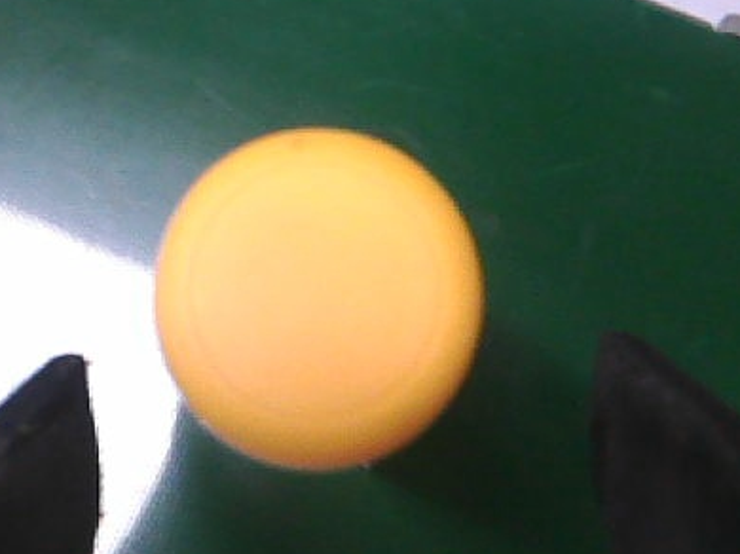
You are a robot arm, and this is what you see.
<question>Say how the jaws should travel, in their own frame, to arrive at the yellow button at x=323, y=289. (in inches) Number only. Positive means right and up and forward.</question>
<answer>-0.2, +0.8, -0.1</answer>
